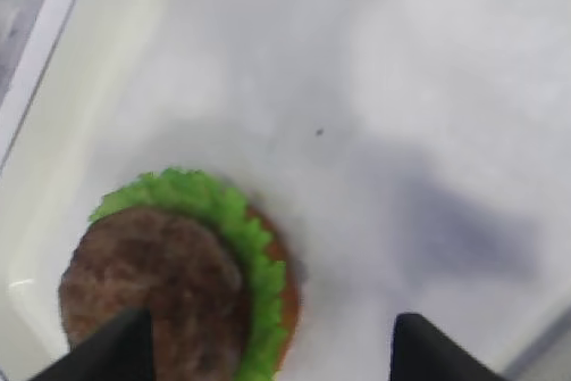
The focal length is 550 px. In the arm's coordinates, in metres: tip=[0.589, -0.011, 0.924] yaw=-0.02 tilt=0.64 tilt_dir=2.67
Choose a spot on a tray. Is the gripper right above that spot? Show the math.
Tray: at (429, 127)
Where the gripper would land: (428, 267)
Error right in the image ≈ -0.001 m
Error up in the image ≈ 0.052 m
Image right, in the arm's axes = (cos(yaw), sin(yaw)) = (cos(-0.02), sin(-0.02)) = (1.000, -0.020)
Image up, in the arm's axes = (-sin(yaw), cos(yaw)) = (0.020, 1.000)
Move = error right · image right + error up · image up = -0.001 · (1.000, -0.020) + 0.052 · (0.020, 1.000) = (0.000, 0.052) m
Target = tip + move = (0.589, -0.011) + (0.000, 0.052) = (0.589, 0.041) m
Length of the move = √(0.000² + 0.052²) = 0.052 m
Lined up (within 0.02 m)? 0.052 ≥ 0.02, so no
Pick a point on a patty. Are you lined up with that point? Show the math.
Patty: at (144, 256)
Where the gripper would land: (428, 267)
Error right in the image ≈ -0.088 m
Error up in the image ≈ 0.003 m
Image right, in the arm's axes = (cos(yaw), sin(yaw)) = (cos(-0.02), sin(-0.02)) = (1.000, -0.020)
Image up, in the arm's axes = (-sin(yaw), cos(yaw)) = (0.020, 1.000)
Move = error right · image right + error up · image up = -0.088 · (1.000, -0.020) + 0.003 · (0.020, 1.000) = (-0.088, 0.005) m
Target = tip + move = (0.589, -0.011) + (-0.088, 0.005) = (0.501, -0.006) m
Length of the move = √((-0.088)² + 0.005²) = 0.088 m
Lined up (within 0.02 m)? 0.088 ≥ 0.02, so no
